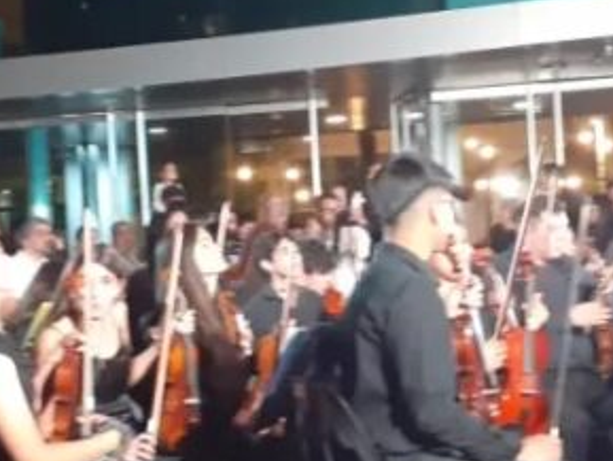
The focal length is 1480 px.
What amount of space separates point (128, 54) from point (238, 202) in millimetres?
2168

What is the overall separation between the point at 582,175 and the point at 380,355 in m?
8.57

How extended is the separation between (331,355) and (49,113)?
889 cm

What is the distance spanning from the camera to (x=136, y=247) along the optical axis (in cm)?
980

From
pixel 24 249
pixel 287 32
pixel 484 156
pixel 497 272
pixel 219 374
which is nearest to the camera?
pixel 219 374

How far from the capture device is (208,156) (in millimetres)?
13345

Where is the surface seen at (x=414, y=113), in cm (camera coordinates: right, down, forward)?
(93, -101, 1282)

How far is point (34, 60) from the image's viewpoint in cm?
1161

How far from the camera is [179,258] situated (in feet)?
17.2

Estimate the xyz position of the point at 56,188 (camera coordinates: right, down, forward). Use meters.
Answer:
(-2.35, -0.40, 13.79)

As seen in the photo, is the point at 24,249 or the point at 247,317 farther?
the point at 24,249

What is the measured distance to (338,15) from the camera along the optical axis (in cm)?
1330

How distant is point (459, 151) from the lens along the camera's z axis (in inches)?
511

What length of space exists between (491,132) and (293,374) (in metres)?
8.55

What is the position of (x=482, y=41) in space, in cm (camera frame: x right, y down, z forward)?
(121, -130, 1029)

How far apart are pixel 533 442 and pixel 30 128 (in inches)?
378

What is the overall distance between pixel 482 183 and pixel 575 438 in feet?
22.7

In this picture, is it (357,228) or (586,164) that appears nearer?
(357,228)

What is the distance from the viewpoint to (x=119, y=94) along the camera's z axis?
11975 mm

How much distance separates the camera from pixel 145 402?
559 cm

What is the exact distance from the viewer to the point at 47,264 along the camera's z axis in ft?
21.5

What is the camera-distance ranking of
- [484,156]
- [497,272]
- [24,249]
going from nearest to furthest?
[497,272], [24,249], [484,156]

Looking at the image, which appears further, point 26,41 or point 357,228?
point 26,41
